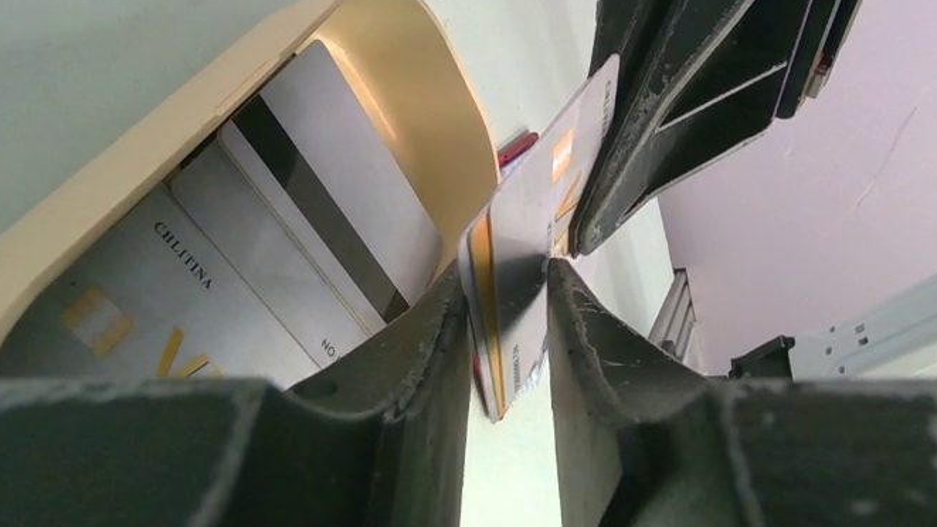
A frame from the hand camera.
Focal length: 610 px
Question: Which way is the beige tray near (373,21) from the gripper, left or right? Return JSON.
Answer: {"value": "left"}

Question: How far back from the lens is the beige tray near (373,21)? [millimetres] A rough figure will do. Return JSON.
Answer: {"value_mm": 208}

